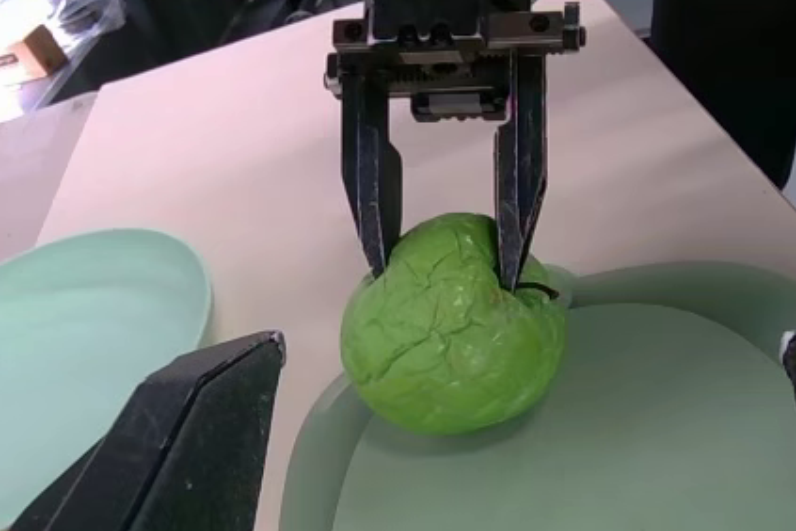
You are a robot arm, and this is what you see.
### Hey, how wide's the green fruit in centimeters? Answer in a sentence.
Measured across, the green fruit comes to 5.8cm.

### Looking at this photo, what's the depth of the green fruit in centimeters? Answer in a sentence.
The green fruit is at a depth of 23.0cm.

